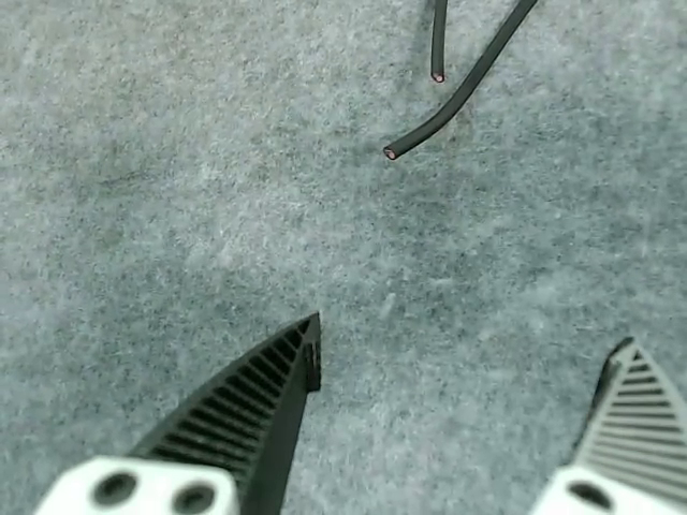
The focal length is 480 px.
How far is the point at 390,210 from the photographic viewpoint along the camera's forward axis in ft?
0.594

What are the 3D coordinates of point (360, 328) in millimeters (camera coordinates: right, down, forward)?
(6, 25, 173)

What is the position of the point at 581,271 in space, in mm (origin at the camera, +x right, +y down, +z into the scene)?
(80, 5, 163)

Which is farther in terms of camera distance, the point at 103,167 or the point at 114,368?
the point at 103,167

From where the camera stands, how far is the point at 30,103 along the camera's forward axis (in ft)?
0.745

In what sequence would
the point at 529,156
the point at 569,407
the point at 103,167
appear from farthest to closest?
the point at 103,167 > the point at 529,156 > the point at 569,407

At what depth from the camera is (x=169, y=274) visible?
19.3 cm

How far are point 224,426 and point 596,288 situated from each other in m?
0.129

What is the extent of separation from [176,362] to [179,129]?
0.320ft

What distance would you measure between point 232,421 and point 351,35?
16.7 cm

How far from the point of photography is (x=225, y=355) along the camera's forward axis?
0.181m

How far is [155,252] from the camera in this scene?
0.644 ft

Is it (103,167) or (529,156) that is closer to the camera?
(529,156)

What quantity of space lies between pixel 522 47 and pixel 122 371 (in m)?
0.197

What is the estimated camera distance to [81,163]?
0.214m

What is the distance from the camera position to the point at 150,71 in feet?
0.715

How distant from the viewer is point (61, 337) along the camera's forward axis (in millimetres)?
196

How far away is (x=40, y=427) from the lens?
0.619 feet

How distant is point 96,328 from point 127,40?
132 millimetres

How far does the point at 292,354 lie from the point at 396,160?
9.8cm

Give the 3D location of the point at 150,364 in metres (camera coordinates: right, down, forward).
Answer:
(-0.073, 0.041, 0.186)

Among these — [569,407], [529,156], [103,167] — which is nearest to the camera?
[569,407]
